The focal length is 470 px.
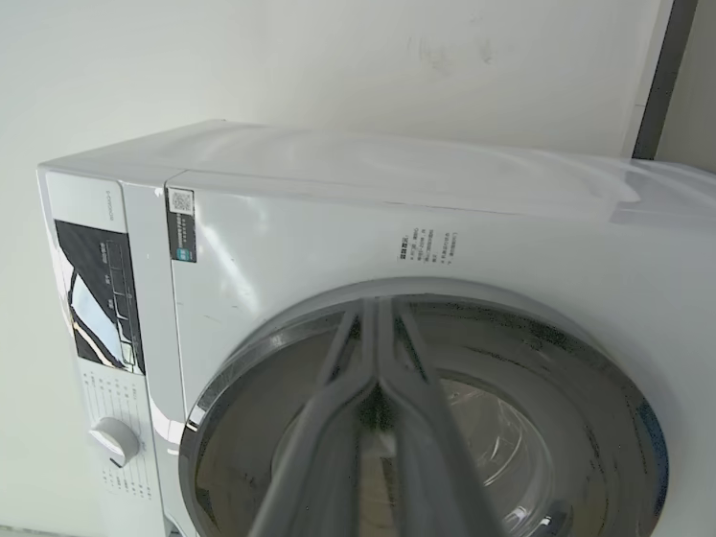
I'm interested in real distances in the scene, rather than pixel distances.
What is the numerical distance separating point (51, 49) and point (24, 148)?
219 mm

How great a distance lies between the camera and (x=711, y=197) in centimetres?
54.8

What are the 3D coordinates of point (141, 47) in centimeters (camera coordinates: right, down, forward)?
(-42.7, -43.5, 94.7)

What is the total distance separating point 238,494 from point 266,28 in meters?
0.819

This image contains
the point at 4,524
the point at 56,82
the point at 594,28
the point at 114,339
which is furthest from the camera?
the point at 4,524

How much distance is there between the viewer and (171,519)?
56.7 cm

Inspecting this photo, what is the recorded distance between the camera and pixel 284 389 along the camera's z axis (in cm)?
43.4

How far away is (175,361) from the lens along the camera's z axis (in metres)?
0.477

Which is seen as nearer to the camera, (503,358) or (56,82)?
(503,358)

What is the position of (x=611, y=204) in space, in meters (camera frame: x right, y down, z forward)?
(0.246, -0.063, 0.454)

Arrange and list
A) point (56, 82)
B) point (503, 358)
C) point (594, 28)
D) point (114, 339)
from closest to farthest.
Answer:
point (503, 358) → point (114, 339) → point (594, 28) → point (56, 82)

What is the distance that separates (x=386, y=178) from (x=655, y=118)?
2.430ft

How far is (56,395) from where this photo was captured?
4.063 feet

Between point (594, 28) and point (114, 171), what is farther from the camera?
point (594, 28)

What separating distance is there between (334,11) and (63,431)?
1262 millimetres

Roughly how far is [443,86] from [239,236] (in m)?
0.669

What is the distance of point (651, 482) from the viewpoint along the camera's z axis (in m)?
0.433

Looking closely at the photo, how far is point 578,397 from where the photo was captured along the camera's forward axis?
408mm

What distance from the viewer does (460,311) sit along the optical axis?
37.7cm

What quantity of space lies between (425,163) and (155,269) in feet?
1.097

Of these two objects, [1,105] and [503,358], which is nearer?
[503,358]

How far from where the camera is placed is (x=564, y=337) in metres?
0.379

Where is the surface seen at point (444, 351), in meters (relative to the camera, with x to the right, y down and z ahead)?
(0.074, 0.071, 0.403)
